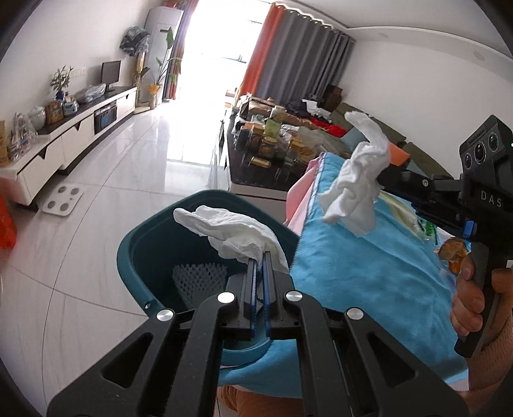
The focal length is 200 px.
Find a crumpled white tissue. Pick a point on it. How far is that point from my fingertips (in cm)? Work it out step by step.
Where the fingertips would meet: at (258, 259), depth ≈ 13.1 cm
Crumpled white tissue: at (231, 231), depth ≈ 11.9 cm
Forward = object depth - fingertip depth = 11.9 - 13.1 = -1.2 cm
Right of the fingertips ≈ -1.6 cm
Down from the fingertips ≈ -2.0 cm
Straight-line distance = √(forward² + right² + down²) = √((-1.2)² + (-1.6)² + (-2.0)²) = 2.8 cm
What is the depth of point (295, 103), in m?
2.568
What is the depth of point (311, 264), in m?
0.171
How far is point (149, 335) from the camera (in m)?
0.052
